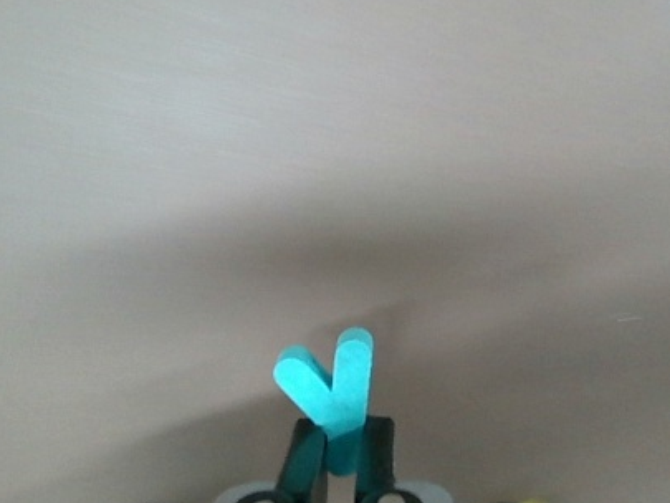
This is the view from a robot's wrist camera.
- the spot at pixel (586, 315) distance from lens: 0.212 m
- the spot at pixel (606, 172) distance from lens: 0.206 m
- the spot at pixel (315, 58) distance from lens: 0.195 m
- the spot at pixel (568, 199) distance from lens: 0.206 m
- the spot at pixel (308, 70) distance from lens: 0.196 m
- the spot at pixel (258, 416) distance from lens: 0.209 m
